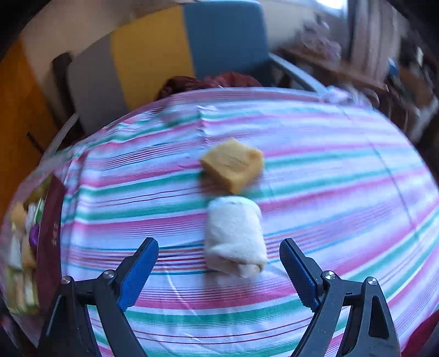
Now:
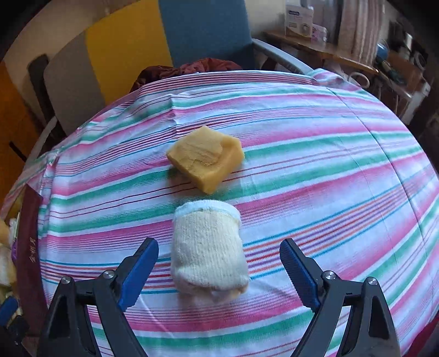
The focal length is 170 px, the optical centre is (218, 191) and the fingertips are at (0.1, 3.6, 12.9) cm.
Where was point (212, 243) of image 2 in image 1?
[241, 227]
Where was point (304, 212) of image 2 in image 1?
[311, 214]
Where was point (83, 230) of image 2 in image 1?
[115, 219]
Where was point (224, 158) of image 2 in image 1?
[248, 165]
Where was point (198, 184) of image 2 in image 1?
[226, 185]
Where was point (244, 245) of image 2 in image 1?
[263, 235]
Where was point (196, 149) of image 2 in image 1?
[227, 157]
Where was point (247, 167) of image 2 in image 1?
[265, 174]
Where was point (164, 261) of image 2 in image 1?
[194, 246]
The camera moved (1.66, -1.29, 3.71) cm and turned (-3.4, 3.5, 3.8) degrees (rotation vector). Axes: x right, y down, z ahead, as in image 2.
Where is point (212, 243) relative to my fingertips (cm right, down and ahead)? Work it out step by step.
Match in image 1: (241, 227)
Lens distortion: small
Corrected for the turn = (241, 227) rotated by (3.4, -3.5, -3.8) degrees = (232, 215)
Shift in y = 215 - 243 = -28 px
Pixels from centre = 215 - 191 = 24 px
Depth = (focal length * move down - pixels from centre * move ahead) / shift = (170 * (-1.29) - 24 * 3.71) / (-28) = (-219.3 - 89.04) / (-28) = -308.34 / (-28) = 11.0 cm
Right of the camera = (x - centre x) * depth / focal length = (212 - 218) * 11.0 / 170 = -0.4 cm
Down from the camera = (y - centre y) * depth / focal length = (243 - 191) * 11.0 / 170 = 3.4 cm
From the fingertips = (right, down, depth) - fingertips = (-0.4, 3.4, 11.0) - (0.1, 3.6, 12.9) = (-0.5, -0.2, -1.9) cm
Between the fingers? yes
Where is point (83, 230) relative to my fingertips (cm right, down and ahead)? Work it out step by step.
Match in image 1: (115, 219)
Lens distortion: too large to triangulate
Estimated depth ~ 16.4 cm
Right of the camera ~ -17.6 cm
Down from the camera ~ 5.0 cm
From the fingertips = (right, down, depth) - fingertips = (-17.6, 5.0, 16.4) - (0.1, 3.6, 12.9) = (-17.7, 1.4, 3.5) cm
Between the fingers? no
